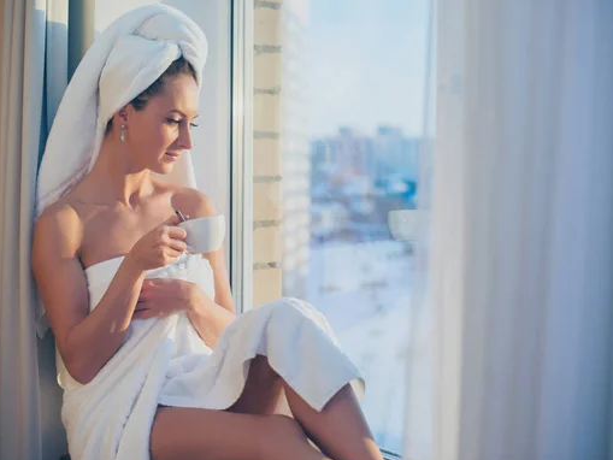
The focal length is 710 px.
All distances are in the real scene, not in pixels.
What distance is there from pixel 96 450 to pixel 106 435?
4cm

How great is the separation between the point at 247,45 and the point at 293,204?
562 millimetres

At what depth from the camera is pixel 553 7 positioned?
1290 millimetres

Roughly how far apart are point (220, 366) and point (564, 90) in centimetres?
81

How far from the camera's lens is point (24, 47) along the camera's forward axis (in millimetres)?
1643

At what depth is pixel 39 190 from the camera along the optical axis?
5.28ft

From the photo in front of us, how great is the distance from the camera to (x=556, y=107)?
1.29 meters

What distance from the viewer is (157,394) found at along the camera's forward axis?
4.57 ft

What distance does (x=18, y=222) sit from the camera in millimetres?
1617

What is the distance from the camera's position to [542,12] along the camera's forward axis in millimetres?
1297

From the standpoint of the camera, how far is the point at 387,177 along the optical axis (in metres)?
1.83

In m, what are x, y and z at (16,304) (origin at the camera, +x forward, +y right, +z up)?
(1.62, -0.66, -0.17)

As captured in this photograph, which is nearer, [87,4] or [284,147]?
[87,4]

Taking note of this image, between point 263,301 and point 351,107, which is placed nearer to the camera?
point 351,107

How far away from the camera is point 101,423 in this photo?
55.6 inches

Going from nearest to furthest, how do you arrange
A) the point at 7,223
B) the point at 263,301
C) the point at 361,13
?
the point at 7,223, the point at 361,13, the point at 263,301

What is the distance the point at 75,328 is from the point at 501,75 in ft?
3.20

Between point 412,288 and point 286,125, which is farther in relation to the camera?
point 286,125

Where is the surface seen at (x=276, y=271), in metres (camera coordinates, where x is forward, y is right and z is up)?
(2.30, -0.10, -0.13)

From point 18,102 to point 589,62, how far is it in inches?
47.9

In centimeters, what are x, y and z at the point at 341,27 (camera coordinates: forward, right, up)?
(194, 9, 55)

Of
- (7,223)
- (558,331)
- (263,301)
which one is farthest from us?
(263,301)

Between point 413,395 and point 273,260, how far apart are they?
0.90 metres
